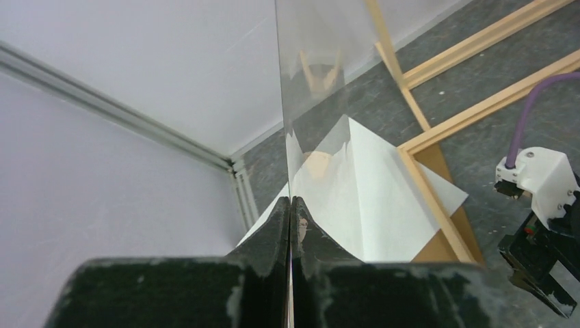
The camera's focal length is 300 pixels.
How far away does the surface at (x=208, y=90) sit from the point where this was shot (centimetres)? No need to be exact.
61 cm
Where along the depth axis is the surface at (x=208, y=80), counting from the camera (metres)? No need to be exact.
0.59 m
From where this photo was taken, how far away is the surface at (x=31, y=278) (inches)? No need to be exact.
13 in
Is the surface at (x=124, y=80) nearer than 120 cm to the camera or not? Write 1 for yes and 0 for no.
1
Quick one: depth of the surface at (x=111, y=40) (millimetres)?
472 mm
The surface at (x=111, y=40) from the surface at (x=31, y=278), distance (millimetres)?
358 mm
